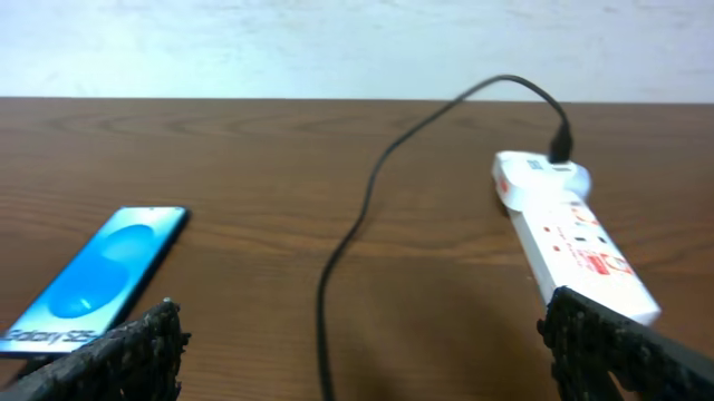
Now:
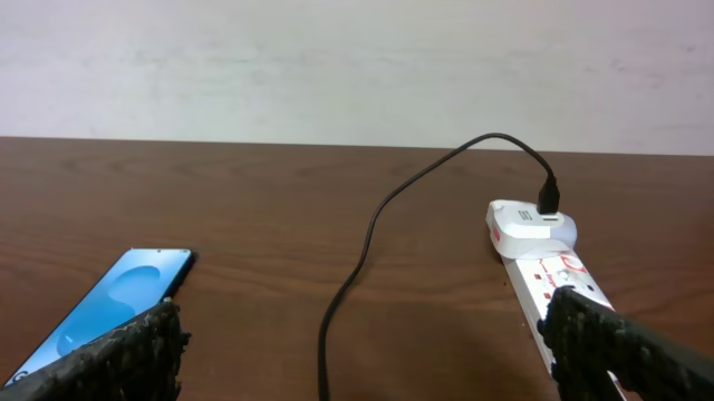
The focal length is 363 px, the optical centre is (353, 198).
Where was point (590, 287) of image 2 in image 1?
[602, 240]
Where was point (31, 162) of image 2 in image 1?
[18, 122]
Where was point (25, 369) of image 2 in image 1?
[17, 327]
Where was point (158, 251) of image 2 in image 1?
[151, 209]
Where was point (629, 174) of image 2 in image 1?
[645, 123]
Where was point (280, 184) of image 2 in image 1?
[276, 139]
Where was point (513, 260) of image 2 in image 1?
[520, 212]
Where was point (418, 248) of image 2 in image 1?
[421, 203]
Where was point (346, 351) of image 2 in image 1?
[345, 306]
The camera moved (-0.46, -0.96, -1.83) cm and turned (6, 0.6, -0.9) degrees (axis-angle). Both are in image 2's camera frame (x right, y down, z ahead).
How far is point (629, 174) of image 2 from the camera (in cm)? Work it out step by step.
In image 1: (645, 123)
Lens distortion: small
Corrected for the turn = (645, 123) rotated by (-6, -0.6, 0.9) degrees = (635, 167)
Disparity in y = 167 − 174 = -7 px, too small to triangulate
Depth by eye ≈ 52.9 cm
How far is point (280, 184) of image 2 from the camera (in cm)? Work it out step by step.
In image 1: (276, 139)
Lens distortion: small
Corrected for the turn = (276, 139) rotated by (-6, -0.6, 0.9) degrees = (274, 176)
Disparity in y = 176 − 184 = -8 px, too small to triangulate
Depth by eye ≈ 51.4 cm
